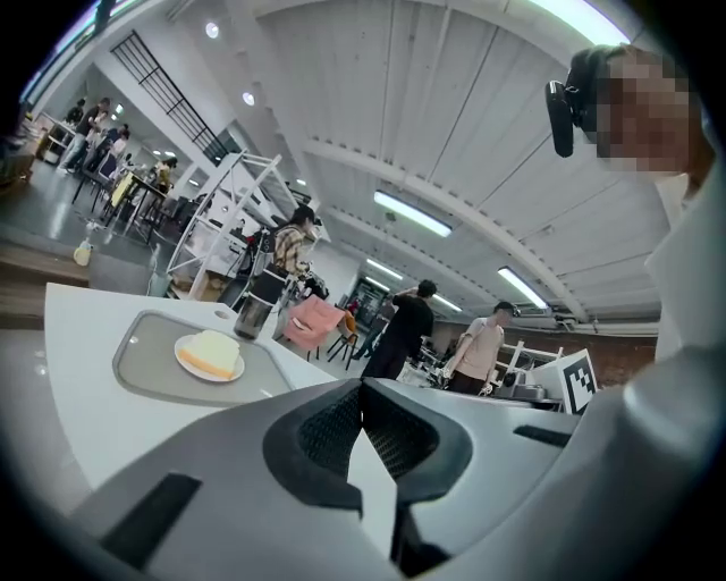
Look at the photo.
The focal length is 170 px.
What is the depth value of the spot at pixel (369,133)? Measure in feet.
About 5.4 feet.
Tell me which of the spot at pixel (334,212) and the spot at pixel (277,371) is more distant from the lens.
The spot at pixel (334,212), it's more distant.
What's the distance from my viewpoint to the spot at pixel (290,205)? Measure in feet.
I'd say 7.4 feet.
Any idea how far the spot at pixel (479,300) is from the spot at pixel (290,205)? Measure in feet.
Looks like 16.2 feet.
